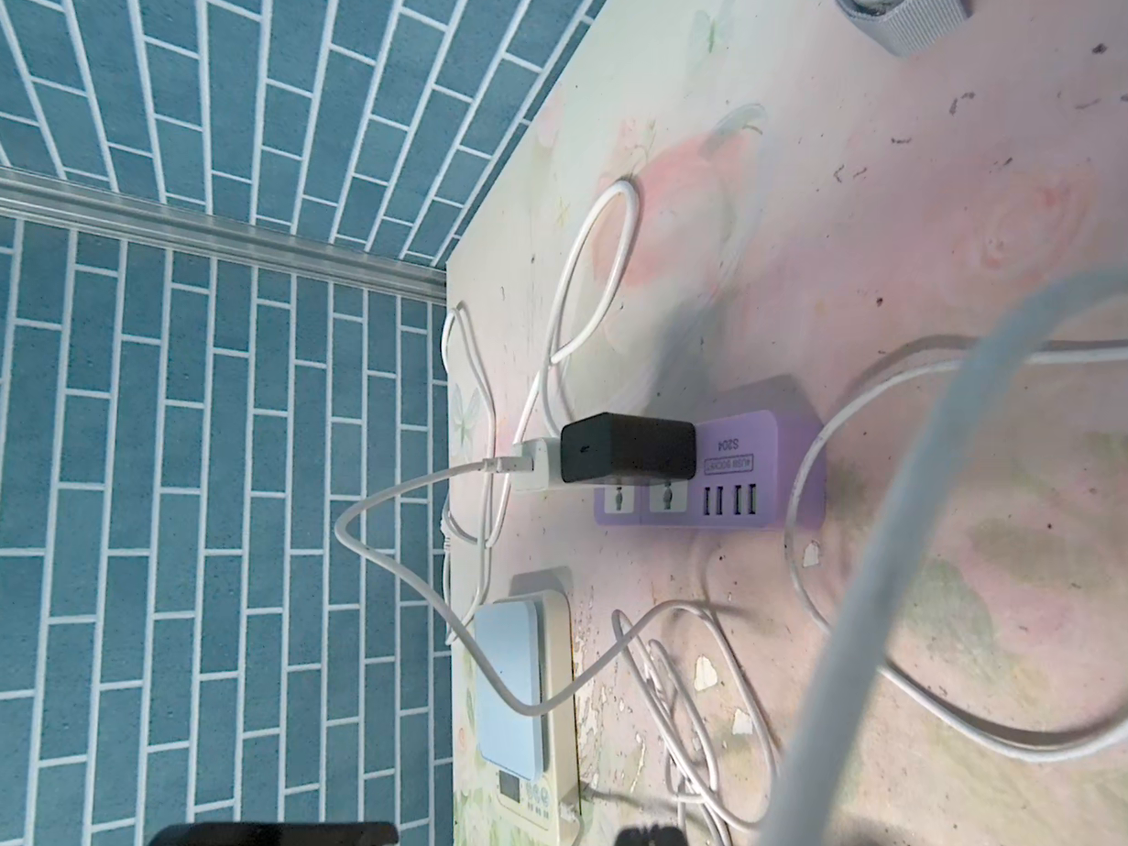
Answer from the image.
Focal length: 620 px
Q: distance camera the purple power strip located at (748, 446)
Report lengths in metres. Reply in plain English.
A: The range from the camera to the purple power strip located at (748, 446) is 0.279 m.
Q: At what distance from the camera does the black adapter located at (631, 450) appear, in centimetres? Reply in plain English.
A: Looking through the camera, the black adapter located at (631, 450) is about 28.8 cm away.
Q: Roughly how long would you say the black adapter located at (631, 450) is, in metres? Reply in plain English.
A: Judging from the image, the black adapter located at (631, 450) is about 0.068 m long.
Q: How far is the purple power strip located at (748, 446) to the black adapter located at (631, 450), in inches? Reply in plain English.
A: The vector from the purple power strip located at (748, 446) to the black adapter located at (631, 450) has a length of 2.1 in.
